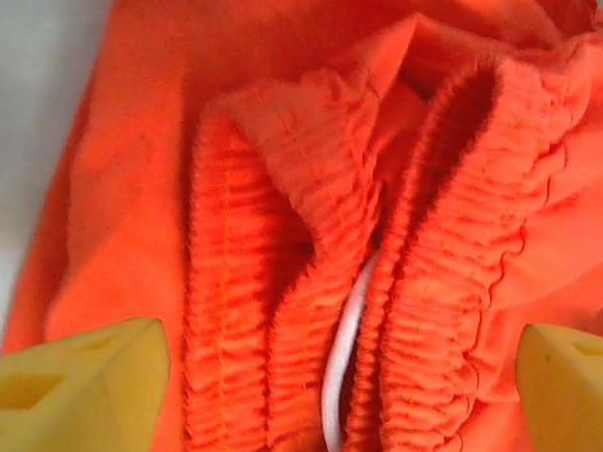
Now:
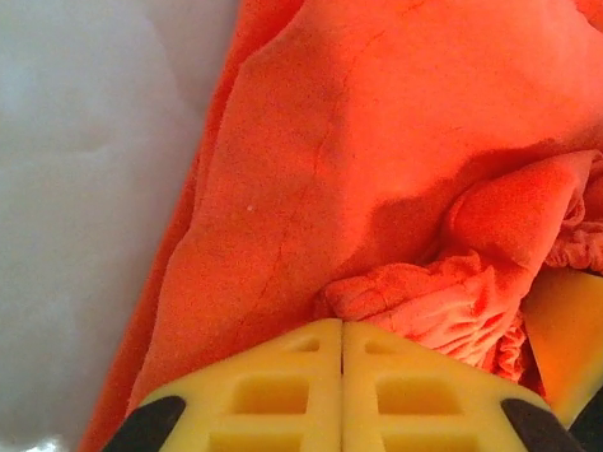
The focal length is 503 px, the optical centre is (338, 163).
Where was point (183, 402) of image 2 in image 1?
on the gripper
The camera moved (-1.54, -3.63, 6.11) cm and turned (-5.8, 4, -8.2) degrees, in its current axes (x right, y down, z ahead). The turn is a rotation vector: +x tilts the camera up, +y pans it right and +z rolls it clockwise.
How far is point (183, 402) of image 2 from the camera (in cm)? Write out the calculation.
Same point in image 1: it moves with the camera, so can't triangulate
Estimated depth ≈ 6.3 cm
